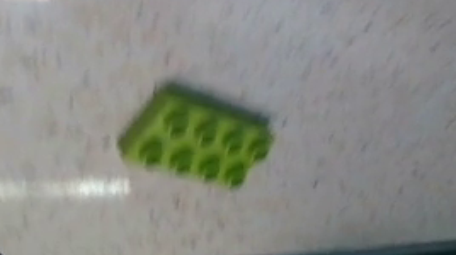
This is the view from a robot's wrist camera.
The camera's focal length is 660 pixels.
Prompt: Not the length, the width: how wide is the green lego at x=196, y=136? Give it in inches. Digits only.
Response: 1.4

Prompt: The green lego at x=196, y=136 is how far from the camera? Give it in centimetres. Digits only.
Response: 26.0

